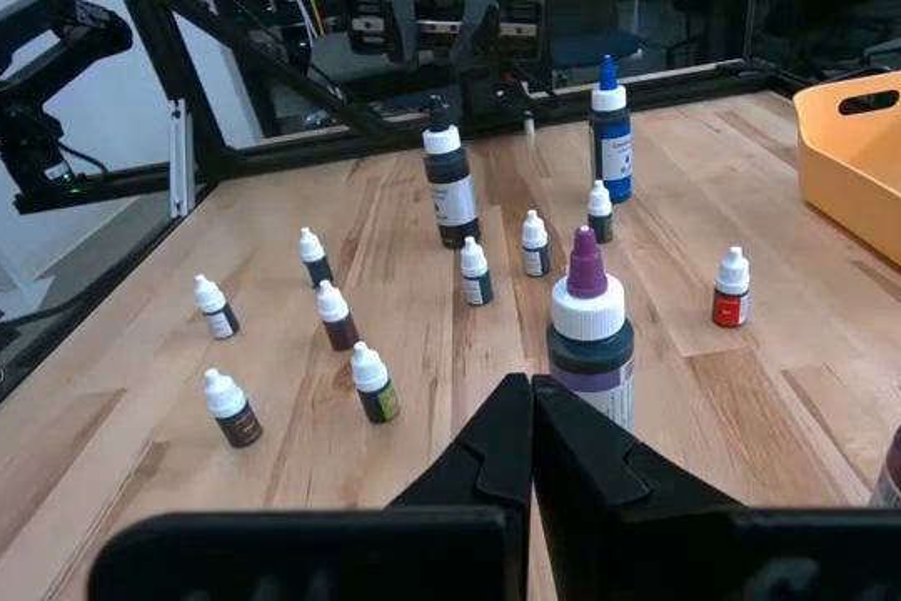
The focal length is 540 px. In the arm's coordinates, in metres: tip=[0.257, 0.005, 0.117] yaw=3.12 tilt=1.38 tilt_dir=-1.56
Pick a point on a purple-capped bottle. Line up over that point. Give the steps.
Purple-capped bottle: at (589, 341)
Spot straight below the gripper: below the picture
Offset right in the picture ≈ 0.021 m
Offset up in the picture ≈ 0.079 m
Picture right, in the arm's axes = (cos(yaw), sin(yaw)) = (cos(3.12), sin(3.12)) = (-1.000, 0.022)
Picture up, in the arm's axes = (-sin(yaw), cos(yaw)) = (-0.022, -1.000)
Move = offset right × picture right + offset up × picture up = 0.021 × (-1.000, 0.022) + 0.079 × (-0.022, -1.000) = (-0.023, -0.079) m
New position = tip + move = (0.257, 0.005) + (-0.023, -0.079) = (0.234, -0.074) m
Distance to move = √((-0.023)² + (-0.079)²) = 0.082 m
Already lined up (within 0.02 m)? 0.082 ≥ 0.02, so no
